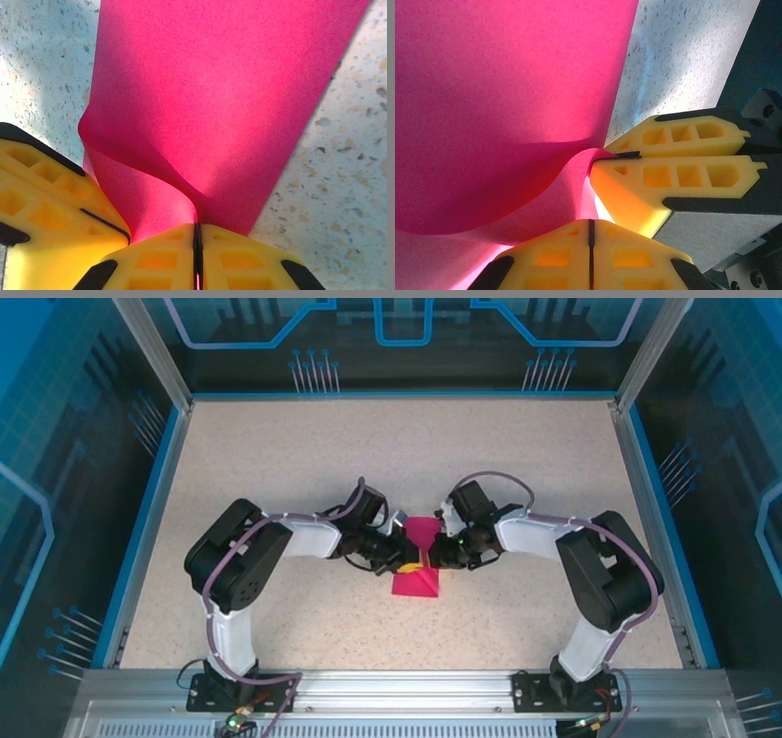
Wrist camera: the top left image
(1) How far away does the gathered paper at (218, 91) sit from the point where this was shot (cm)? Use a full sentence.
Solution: From the viewpoint of this photo, the gathered paper at (218, 91) is 8.1 cm away.
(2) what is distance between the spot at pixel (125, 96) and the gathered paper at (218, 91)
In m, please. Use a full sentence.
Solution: The distance from the spot at pixel (125, 96) to the gathered paper at (218, 91) is 0.044 m.
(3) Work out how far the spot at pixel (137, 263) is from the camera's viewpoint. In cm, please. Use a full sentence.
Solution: The range from the camera to the spot at pixel (137, 263) is 6.4 cm.
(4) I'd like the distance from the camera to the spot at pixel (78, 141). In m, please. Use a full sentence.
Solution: The distance between the lens and the spot at pixel (78, 141) is 0.131 m.
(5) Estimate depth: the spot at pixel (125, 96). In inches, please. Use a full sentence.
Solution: From the viewpoint of this photo, the spot at pixel (125, 96) is 4.1 in away.
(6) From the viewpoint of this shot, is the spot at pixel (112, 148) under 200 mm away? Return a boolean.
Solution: True
